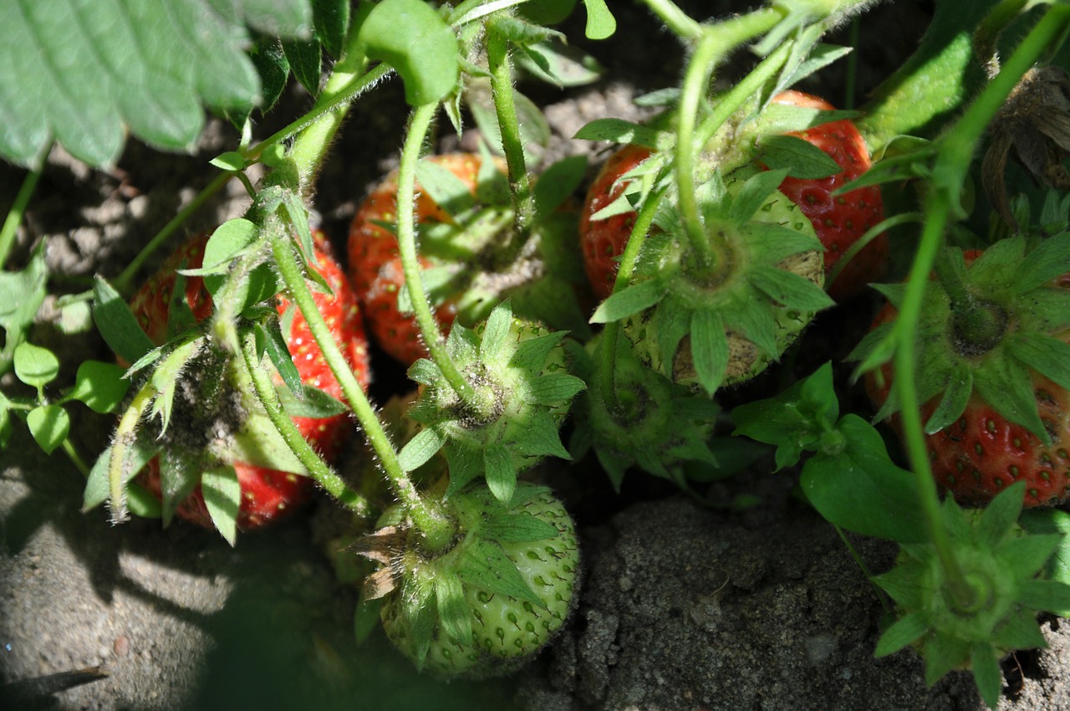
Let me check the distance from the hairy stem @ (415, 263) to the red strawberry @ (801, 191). They're about 5.5 cm apart.
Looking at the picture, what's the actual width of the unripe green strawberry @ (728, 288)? Around 2.5 cm across.
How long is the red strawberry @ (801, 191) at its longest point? It comes to about 4.0 cm.
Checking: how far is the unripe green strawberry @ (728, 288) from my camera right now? It's about 16.6 cm away.
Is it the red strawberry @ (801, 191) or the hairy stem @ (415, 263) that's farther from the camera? The red strawberry.
